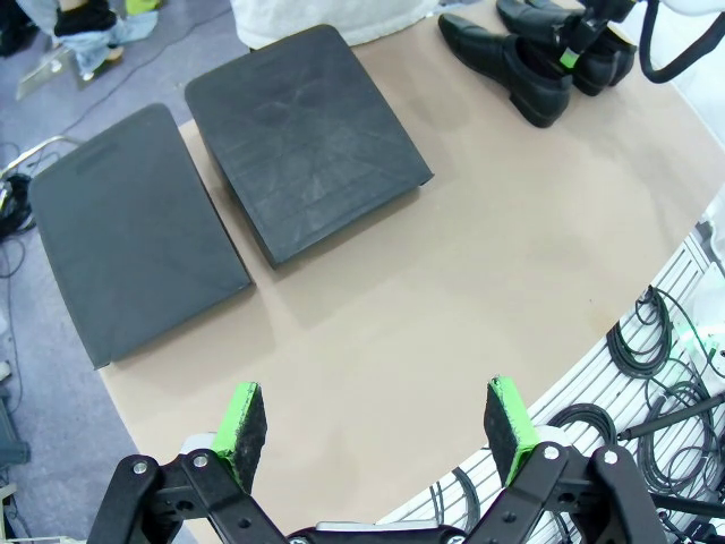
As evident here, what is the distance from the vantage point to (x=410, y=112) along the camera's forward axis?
0.57m

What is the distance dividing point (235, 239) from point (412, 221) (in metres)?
0.23

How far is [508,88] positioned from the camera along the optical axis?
0.56 meters

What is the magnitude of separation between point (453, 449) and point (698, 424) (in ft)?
2.01

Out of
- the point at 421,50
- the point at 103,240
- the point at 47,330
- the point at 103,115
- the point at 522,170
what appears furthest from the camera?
the point at 103,115

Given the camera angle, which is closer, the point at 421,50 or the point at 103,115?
the point at 421,50

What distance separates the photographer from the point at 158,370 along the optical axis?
452mm

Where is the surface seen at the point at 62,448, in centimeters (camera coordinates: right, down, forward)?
(-116.5, 67.1, 118.5)

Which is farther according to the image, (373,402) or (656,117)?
(656,117)

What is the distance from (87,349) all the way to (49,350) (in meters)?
1.34

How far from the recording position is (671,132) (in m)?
0.61

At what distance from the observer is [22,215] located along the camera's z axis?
56.05 inches

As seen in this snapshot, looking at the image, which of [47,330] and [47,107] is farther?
[47,107]

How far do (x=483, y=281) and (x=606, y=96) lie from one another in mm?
474

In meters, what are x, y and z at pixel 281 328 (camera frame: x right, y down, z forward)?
(-0.095, 0.062, 0.476)

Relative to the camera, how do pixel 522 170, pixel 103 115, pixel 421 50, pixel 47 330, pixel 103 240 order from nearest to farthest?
pixel 103 240 < pixel 522 170 < pixel 421 50 < pixel 47 330 < pixel 103 115

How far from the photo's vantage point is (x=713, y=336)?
0.59 metres

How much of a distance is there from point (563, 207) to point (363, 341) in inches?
13.75

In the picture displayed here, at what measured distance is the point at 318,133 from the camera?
0.45 m

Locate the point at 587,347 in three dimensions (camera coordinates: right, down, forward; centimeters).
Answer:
(30.4, 9.6, 48.8)

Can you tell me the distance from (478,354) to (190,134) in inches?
19.44

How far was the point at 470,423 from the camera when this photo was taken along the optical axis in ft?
1.50

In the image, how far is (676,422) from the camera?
22.45 inches
